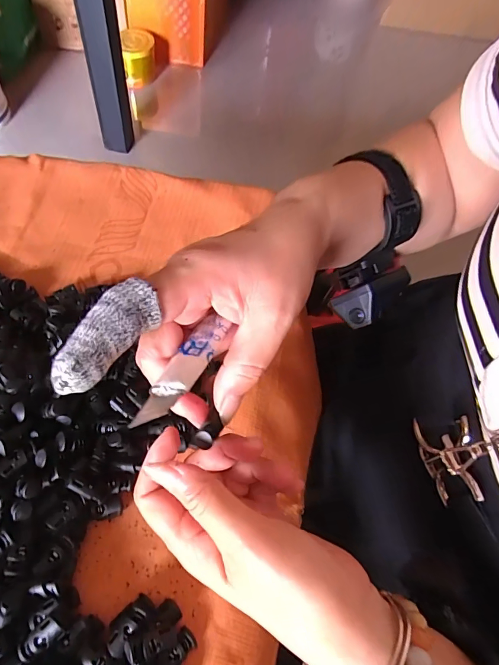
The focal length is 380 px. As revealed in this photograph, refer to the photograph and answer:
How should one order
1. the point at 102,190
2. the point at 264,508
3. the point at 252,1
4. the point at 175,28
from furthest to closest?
the point at 252,1 → the point at 175,28 → the point at 102,190 → the point at 264,508

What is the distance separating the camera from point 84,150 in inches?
61.92

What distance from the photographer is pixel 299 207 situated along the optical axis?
0.226 meters

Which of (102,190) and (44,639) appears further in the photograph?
(102,190)

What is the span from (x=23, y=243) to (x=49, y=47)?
1496mm

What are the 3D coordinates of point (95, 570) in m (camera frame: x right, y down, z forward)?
(-0.098, 0.152, 0.206)

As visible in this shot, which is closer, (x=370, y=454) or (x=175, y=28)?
(x=370, y=454)

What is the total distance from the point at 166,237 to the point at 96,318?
9.32 inches

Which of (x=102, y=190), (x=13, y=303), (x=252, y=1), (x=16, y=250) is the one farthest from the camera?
(x=252, y=1)

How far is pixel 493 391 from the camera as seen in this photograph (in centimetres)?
18.6

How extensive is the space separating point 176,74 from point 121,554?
1.688 meters

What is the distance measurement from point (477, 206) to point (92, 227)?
0.317m

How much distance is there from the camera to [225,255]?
18.7cm

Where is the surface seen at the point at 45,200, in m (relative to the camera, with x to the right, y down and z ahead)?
(-0.206, -0.126, 0.381)

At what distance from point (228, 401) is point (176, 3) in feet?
5.493

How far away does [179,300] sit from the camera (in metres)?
0.170

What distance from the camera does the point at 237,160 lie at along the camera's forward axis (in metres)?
2.019

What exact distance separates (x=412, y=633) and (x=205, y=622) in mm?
114

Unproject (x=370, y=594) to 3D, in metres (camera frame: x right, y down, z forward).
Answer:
(0.057, 0.126, 0.172)

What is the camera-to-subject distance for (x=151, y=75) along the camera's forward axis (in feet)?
4.885

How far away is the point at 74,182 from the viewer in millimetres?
399

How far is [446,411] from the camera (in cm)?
25.0

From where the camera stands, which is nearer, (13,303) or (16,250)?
(13,303)
